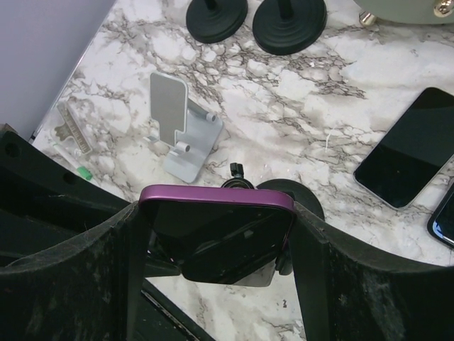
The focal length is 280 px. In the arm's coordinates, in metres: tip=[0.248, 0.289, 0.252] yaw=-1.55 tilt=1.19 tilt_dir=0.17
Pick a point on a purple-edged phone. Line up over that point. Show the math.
Purple-edged phone: pixel (221, 234)
Spot straight below the gripper: (218, 209)
Error right in the image: about 0.002 m
Error up in the image: about -0.013 m
Image right, in the arm's axes = (cos(yaw), sin(yaw)) = (cos(-1.55), sin(-1.55)) = (0.021, -1.000)
Image up, in the arm's axes = (-sin(yaw), cos(yaw)) = (1.000, 0.021)
Move = error right * image right + error up * image up = 0.002 * (0.021, -1.000) + (-0.013) * (1.000, 0.021) = (-0.013, -0.002) m
New position = tip + move = (0.248, 0.289) + (-0.013, -0.002) = (0.235, 0.287) m
Length of the move = sqrt((-0.013)^2 + (-0.002)^2) = 0.013 m
Lined up to begin with (within 0.02 m)? 0.013 < 0.02, so yes
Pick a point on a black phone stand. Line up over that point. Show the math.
Black phone stand: pixel (213, 20)
Spot straight below the gripper: (218, 209)
Error right in the image: about -0.092 m
Error up in the image: about 0.351 m
Image right, in the arm's axes = (cos(yaw), sin(yaw)) = (cos(-1.55), sin(-1.55)) = (0.021, -1.000)
Image up, in the arm's axes = (-sin(yaw), cos(yaw)) = (1.000, 0.021)
Move = error right * image right + error up * image up = -0.092 * (0.021, -1.000) + 0.351 * (1.000, 0.021) = (0.349, 0.099) m
New position = tip + move = (0.248, 0.289) + (0.349, 0.099) = (0.597, 0.388) m
Length of the move = sqrt(0.349^2 + 0.099^2) = 0.363 m
Lined up to begin with (within 0.02 m)? 0.363 >= 0.02, so no
